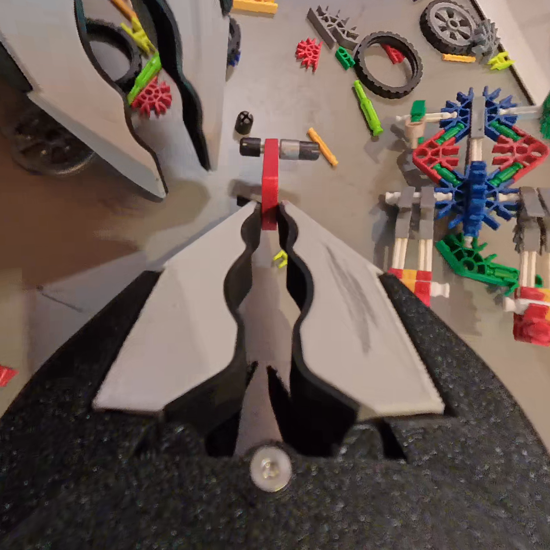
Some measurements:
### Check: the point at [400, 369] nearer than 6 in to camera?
Yes.

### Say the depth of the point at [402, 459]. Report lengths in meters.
~0.061 m.

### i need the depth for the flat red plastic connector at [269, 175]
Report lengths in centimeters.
~13.5 cm.

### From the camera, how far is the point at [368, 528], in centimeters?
~4.9 cm.

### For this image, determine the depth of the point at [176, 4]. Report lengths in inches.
~4.2 in.

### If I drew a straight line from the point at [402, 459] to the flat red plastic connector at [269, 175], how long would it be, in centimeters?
~10.4 cm.

